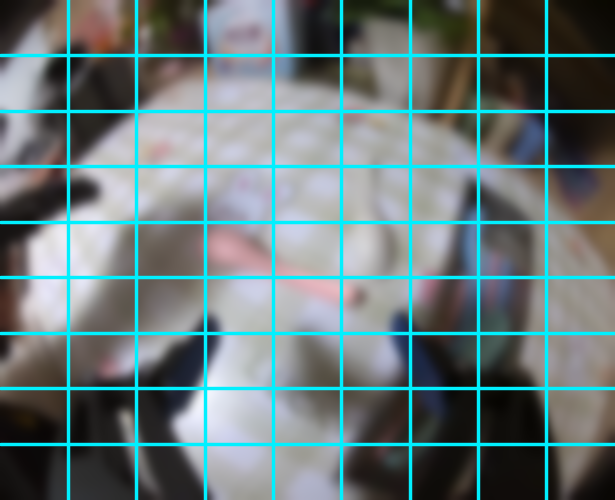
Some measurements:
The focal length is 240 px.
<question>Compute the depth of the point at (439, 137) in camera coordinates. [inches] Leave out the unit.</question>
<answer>11</answer>
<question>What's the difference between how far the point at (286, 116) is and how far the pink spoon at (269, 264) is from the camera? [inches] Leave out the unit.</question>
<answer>5</answer>
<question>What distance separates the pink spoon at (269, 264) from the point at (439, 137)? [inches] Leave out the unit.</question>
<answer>12</answer>
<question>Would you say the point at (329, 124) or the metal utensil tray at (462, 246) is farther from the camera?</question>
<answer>point at (329, 124)</answer>
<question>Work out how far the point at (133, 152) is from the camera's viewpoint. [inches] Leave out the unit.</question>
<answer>12</answer>
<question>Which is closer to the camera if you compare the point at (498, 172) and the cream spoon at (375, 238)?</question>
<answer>cream spoon at (375, 238)</answer>
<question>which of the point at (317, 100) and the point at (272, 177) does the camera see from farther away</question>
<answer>point at (317, 100)</answer>
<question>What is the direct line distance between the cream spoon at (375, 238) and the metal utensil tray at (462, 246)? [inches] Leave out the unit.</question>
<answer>3</answer>
